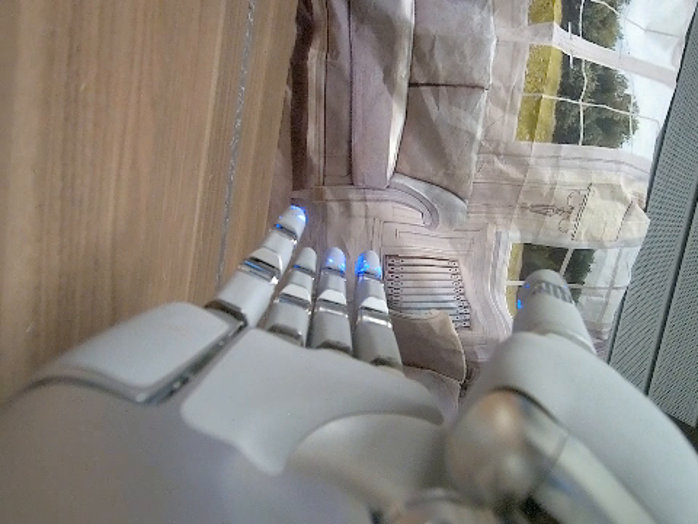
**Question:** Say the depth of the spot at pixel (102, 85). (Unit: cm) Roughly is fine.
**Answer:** 17

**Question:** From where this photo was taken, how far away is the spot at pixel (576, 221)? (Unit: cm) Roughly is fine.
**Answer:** 64

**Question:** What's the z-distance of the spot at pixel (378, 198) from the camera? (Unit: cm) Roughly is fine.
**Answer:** 60

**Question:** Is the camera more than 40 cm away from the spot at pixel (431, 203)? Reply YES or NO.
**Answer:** YES.

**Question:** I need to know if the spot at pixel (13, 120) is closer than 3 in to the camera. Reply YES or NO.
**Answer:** NO.

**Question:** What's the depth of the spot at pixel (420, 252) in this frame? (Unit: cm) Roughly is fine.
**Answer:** 62

